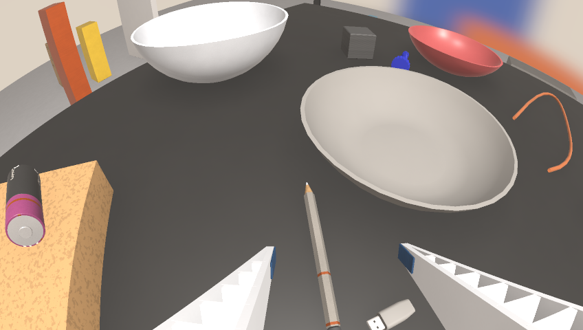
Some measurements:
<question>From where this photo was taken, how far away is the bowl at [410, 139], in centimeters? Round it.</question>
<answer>24cm, roughly.</answer>
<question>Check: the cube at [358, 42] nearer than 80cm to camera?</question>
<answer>Yes</answer>
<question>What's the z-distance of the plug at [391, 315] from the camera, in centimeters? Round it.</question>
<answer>Around 13cm.</answer>
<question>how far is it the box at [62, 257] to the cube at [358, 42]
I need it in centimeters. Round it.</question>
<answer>Approximately 38cm.</answer>
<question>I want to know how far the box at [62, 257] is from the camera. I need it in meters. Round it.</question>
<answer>The camera is 0.11m from the box at [62, 257].</answer>
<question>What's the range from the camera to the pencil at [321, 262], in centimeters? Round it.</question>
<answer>15cm.</answer>
